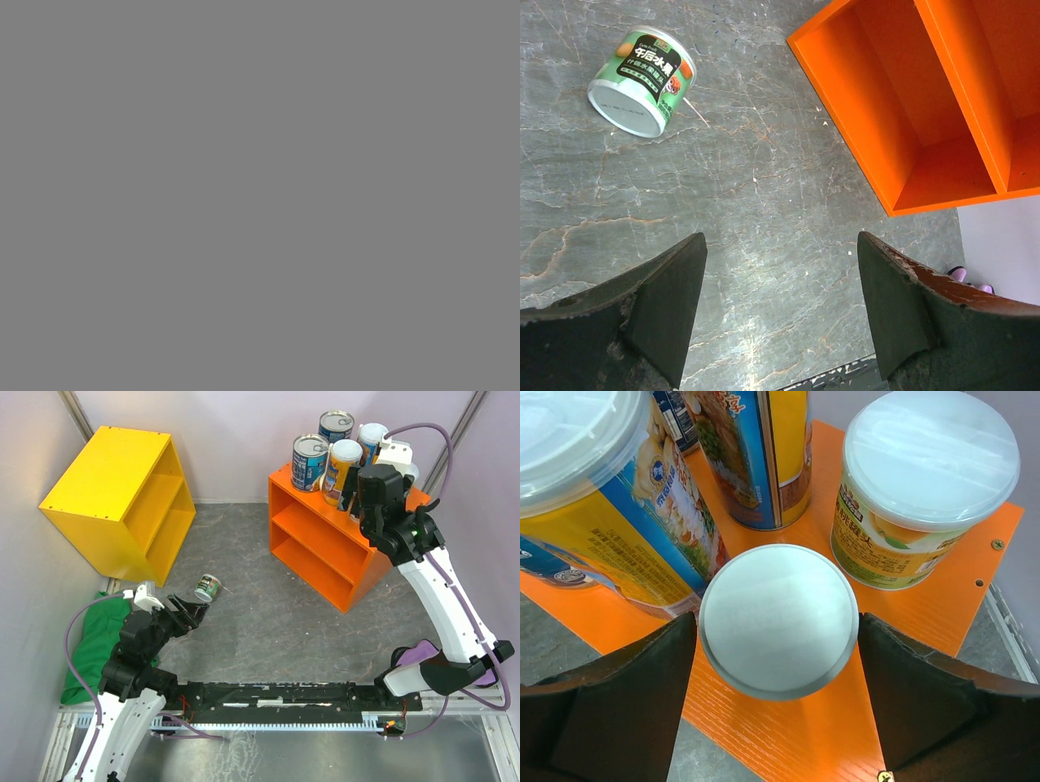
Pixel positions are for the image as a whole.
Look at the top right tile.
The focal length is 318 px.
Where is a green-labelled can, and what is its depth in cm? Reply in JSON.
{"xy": [643, 80], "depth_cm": 24.4}
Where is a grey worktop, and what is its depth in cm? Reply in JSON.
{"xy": [764, 180], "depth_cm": 39.4}
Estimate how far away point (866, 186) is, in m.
0.54
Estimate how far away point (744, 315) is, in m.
0.34
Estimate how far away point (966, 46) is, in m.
0.43
